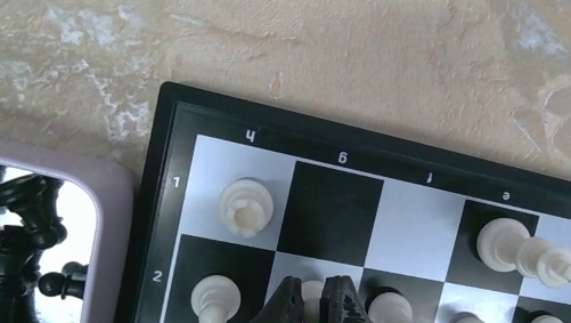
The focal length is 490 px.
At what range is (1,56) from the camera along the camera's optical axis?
173mm

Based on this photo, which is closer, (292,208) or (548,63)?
(292,208)

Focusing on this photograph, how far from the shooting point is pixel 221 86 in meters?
0.18

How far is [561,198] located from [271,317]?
5.07 inches

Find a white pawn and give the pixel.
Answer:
(311,300)

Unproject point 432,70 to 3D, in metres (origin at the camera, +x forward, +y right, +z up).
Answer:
(0.184, 0.056, 0.035)

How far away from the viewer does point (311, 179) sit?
16.6 centimetres

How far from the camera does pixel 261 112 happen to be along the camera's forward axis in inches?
6.47

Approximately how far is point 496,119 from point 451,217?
0.05 meters

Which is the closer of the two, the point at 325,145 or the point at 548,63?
the point at 325,145

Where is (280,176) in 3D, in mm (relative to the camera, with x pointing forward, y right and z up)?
(165, -1, -5)

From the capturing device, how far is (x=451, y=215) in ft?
0.56

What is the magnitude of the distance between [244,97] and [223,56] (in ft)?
0.05

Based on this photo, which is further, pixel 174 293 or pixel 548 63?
pixel 548 63

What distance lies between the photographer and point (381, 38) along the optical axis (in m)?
0.18

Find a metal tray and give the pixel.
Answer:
(114, 258)

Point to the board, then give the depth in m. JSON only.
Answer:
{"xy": [332, 195], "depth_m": 0.167}

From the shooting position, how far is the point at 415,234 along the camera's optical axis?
16.9 centimetres

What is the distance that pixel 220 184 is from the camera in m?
0.16

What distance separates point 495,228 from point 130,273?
0.12 meters
